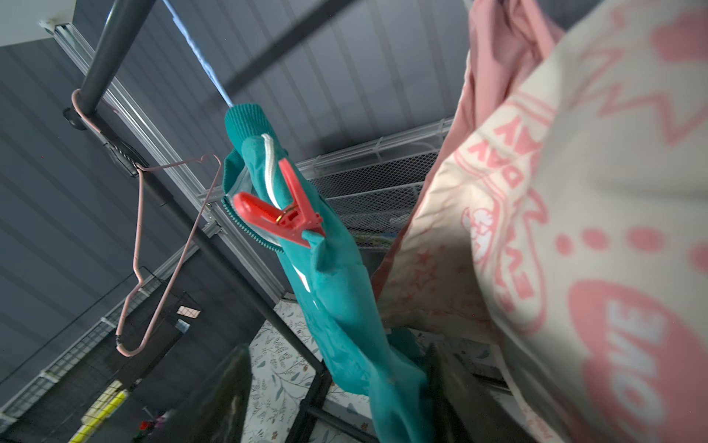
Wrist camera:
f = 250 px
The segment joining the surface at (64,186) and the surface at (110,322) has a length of 12.7 inches.
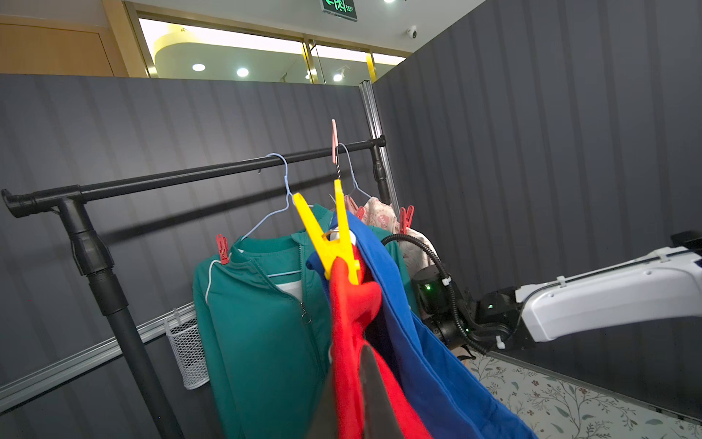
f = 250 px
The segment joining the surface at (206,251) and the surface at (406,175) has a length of 27.0 inches.
